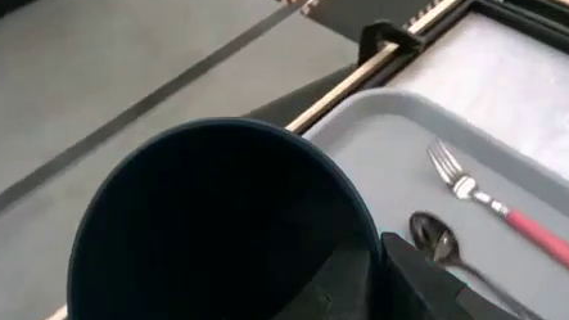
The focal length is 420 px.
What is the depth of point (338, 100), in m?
0.473
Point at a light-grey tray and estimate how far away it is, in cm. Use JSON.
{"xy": [376, 133], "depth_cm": 45.7}
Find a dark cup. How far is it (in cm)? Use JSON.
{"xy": [225, 210], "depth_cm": 14.1}
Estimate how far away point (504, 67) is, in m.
0.512
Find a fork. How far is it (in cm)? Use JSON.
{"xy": [459, 180], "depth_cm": 41.2}
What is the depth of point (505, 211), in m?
0.392
